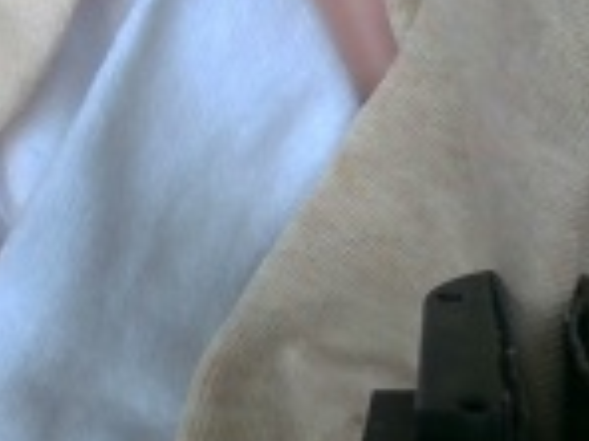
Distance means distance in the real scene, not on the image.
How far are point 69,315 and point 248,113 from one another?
0.038 metres

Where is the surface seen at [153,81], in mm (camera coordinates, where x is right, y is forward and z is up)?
(-18, 124, 19)

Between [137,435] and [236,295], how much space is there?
2.6 cm

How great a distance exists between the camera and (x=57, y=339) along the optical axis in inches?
4.84

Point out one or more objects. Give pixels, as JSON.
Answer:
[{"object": "beige sock", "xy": [571, 73]}]

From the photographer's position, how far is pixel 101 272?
124mm

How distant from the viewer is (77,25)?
0.124 m

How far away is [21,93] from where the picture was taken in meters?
0.120

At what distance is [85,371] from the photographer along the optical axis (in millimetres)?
126

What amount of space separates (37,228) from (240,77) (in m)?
0.035

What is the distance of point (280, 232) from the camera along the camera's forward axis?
130mm

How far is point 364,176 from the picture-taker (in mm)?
118

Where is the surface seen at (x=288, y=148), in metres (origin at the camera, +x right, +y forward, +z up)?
(0.000, 0.132, 0.010)

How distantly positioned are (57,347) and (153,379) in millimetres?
15

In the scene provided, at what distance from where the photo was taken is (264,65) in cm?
13.2
